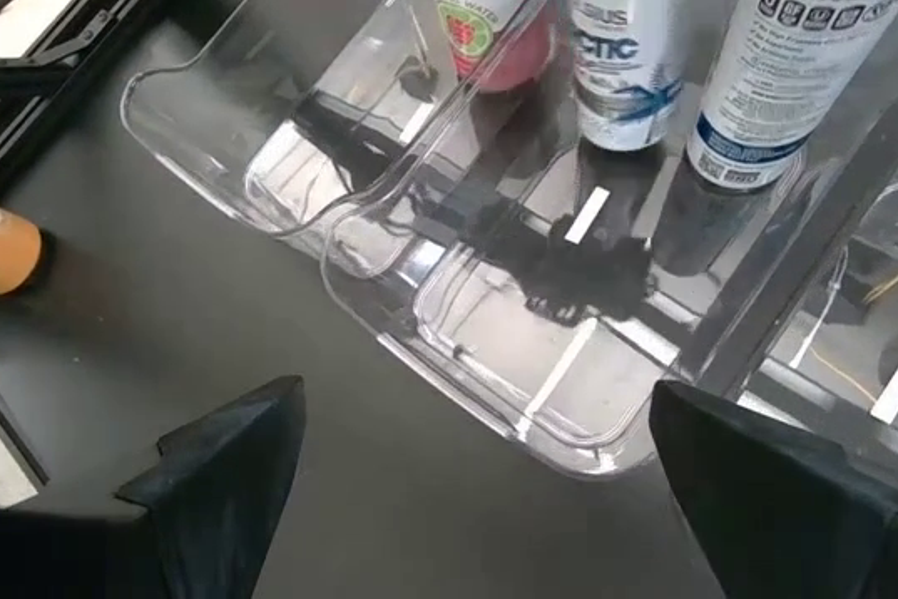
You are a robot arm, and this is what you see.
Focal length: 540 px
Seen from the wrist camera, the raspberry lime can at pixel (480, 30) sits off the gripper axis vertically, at 9.2 cm up.
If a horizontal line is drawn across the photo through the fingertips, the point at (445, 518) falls below it.
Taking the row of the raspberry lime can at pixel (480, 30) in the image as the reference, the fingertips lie below it.
